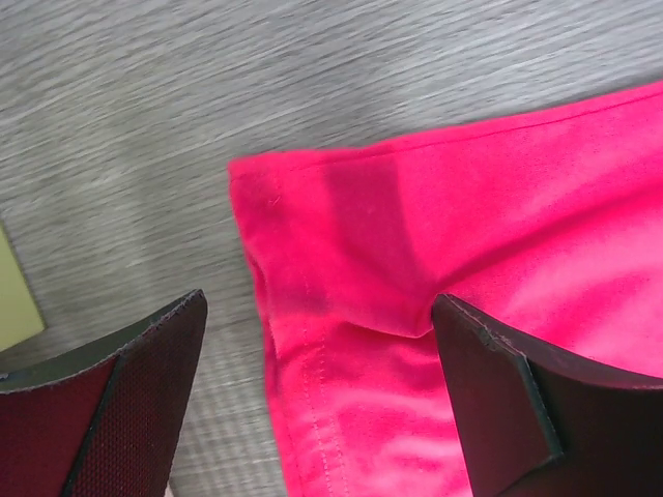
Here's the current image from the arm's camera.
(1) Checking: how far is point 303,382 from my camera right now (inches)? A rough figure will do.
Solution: 7in.
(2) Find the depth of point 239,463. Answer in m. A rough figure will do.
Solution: 0.19m.
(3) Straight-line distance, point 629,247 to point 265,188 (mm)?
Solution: 135mm.
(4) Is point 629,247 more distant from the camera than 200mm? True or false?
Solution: False.
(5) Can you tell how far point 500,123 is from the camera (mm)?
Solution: 141mm.
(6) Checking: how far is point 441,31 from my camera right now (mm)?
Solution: 138mm.
